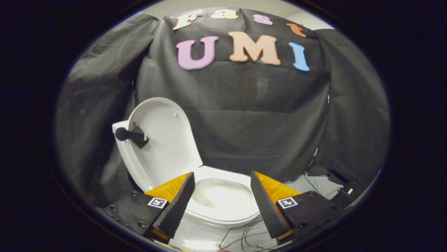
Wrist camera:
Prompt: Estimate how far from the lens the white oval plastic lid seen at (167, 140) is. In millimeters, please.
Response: 465 mm

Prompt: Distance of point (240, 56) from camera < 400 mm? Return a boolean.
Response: False

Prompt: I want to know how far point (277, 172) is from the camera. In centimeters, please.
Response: 80.7 cm

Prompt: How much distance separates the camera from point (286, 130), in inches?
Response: 29.8 in

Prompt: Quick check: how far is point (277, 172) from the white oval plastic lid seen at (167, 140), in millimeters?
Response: 830 mm

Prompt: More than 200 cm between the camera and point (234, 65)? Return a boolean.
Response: False

